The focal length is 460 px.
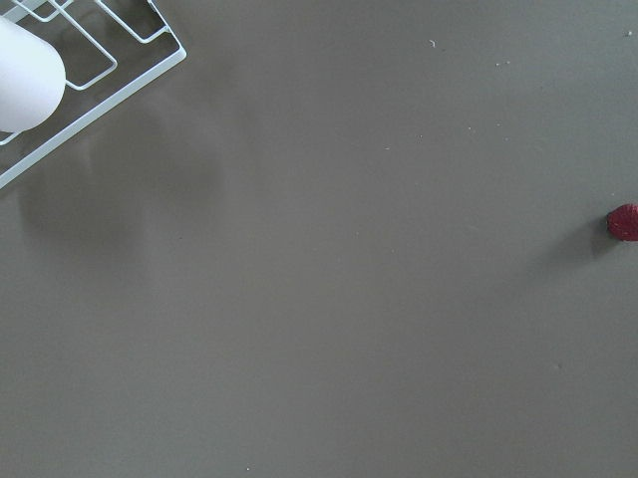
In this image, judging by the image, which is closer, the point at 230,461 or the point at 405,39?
the point at 230,461

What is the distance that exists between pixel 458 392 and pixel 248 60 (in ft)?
1.140

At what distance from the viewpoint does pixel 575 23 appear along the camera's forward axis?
1.362 feet

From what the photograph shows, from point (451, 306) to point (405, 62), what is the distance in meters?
0.221

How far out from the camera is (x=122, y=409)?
0.402 m

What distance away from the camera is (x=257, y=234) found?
1.347 ft

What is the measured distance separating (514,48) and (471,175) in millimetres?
124

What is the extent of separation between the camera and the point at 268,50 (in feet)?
1.393

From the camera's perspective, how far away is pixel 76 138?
0.425m

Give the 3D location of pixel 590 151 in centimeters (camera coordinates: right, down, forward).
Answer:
(23.7, -7.9, 40.5)

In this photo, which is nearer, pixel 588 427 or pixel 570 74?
pixel 588 427

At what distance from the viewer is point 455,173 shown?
1.338 ft

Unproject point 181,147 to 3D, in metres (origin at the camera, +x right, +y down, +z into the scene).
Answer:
(-0.125, -0.085, 0.420)

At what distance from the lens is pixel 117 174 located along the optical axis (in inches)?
16.56

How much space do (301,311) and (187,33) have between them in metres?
0.276

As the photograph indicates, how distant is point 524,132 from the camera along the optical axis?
0.409m

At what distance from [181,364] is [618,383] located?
1.217 ft

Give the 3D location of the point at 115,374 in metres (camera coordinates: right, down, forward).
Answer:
(-0.179, 0.117, 0.405)

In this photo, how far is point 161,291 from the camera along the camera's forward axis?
41.0cm

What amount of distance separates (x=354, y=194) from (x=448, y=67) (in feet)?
0.470
